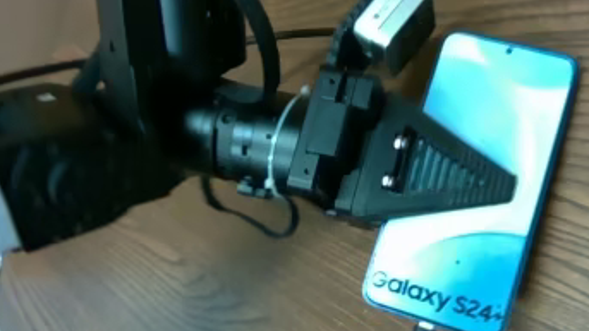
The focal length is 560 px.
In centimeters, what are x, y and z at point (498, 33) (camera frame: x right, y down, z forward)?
(12.4, -8.0, 33.3)

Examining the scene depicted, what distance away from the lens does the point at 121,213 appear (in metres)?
0.297

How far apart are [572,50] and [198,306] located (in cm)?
37.6

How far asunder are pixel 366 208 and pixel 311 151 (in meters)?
0.040

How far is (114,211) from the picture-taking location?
0.293m

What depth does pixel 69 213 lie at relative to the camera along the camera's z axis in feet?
0.924

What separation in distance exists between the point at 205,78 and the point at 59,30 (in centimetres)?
69.2

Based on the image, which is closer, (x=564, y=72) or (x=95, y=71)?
(x=564, y=72)

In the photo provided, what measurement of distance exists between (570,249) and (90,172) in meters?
0.244

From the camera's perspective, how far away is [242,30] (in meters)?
0.305

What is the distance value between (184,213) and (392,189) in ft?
1.054

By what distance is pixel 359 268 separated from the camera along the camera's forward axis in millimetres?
377

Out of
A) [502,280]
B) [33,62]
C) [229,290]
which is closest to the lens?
[502,280]

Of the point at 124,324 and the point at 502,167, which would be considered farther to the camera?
the point at 124,324

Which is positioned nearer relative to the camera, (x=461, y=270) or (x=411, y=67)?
(x=461, y=270)

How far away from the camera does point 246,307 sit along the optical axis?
0.462 metres

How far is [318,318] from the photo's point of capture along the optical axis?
39.9cm

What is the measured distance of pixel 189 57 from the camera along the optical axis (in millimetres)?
291

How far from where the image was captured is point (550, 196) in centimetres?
28.8

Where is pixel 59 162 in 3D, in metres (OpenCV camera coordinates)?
(-0.106, -0.001, 0.271)

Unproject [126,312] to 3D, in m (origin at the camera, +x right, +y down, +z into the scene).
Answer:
(-0.178, 0.159, 0.610)

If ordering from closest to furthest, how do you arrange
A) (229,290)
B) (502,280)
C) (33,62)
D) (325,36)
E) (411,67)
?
(502,280) → (411,67) → (325,36) → (229,290) → (33,62)

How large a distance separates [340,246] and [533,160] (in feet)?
0.534
